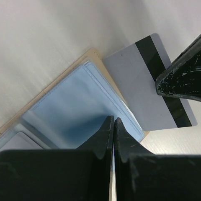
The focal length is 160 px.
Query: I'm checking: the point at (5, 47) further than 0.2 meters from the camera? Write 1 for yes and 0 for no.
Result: 0
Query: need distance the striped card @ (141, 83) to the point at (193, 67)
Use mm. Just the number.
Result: 46
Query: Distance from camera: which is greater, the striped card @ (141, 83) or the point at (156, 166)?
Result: striped card @ (141, 83)
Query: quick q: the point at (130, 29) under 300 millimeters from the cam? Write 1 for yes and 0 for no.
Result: 1
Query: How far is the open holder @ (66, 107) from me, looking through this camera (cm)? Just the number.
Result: 13.8
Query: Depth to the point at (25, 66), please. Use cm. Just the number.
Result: 13.0
